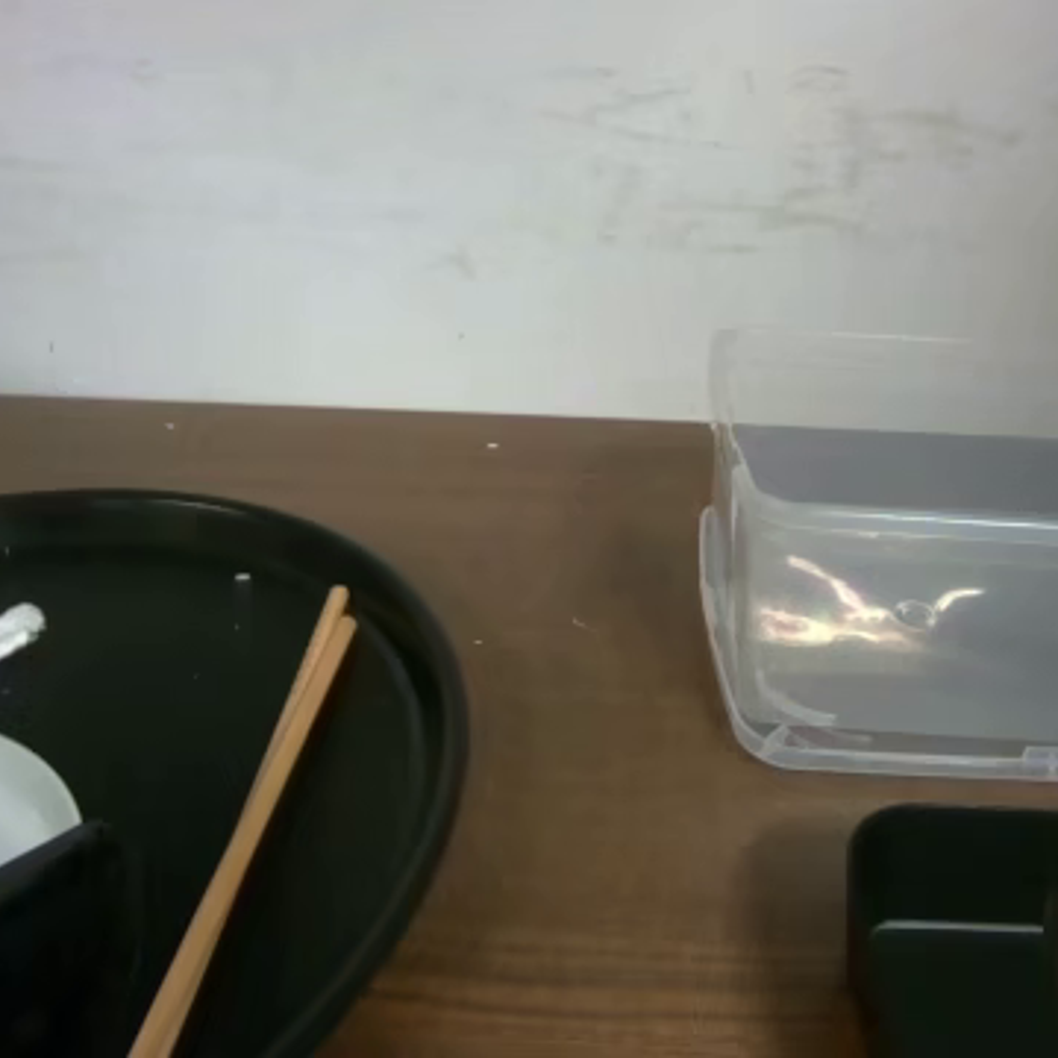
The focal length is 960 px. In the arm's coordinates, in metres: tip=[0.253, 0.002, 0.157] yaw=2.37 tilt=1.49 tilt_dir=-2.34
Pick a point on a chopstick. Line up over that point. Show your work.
Chopstick: pixel (312, 677)
Going straight down, the gripper lands: below the picture
Offset right in the picture ≈ -0.101 m
Offset up in the picture ≈ 0.220 m
Picture right, in the arm's axes = (cos(yaw), sin(yaw)) = (cos(2.37), sin(2.37)) = (-0.717, 0.697)
Picture up, in the arm's axes = (-sin(yaw), cos(yaw)) = (-0.697, -0.717)
Move = offset right * picture right + offset up * picture up = -0.101 * (-0.717, 0.697) + 0.220 * (-0.697, -0.717) = (-0.081, -0.228) m
Goal = tip + move = (0.253, 0.002) + (-0.081, -0.228) = (0.172, -0.226) m
Distance to move = sqrt((-0.081)^2 + (-0.228)^2) = 0.242 m
Lined up already (within 0.02 m)? 0.242 >= 0.02, so no
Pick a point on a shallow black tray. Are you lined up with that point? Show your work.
Shallow black tray: pixel (174, 583)
Going straight down, the gripper lands: below the picture
Offset right in the picture ≈ -0.185 m
Offset up in the picture ≈ 0.295 m
Picture right, in the arm's axes = (cos(yaw), sin(yaw)) = (cos(2.37), sin(2.37)) = (-0.717, 0.697)
Picture up, in the arm's axes = (-sin(yaw), cos(yaw)) = (-0.697, -0.717)
Move = offset right * picture right + offset up * picture up = -0.185 * (-0.717, 0.697) + 0.295 * (-0.697, -0.717) = (-0.073, -0.340) m
Goal = tip + move = (0.253, 0.002) + (-0.073, -0.340) = (0.180, -0.338) m
Distance to move = sqrt((-0.073)^2 + (-0.340)^2) = 0.348 m
Lined up (within 0.02 m)? 0.348 >= 0.02, so no
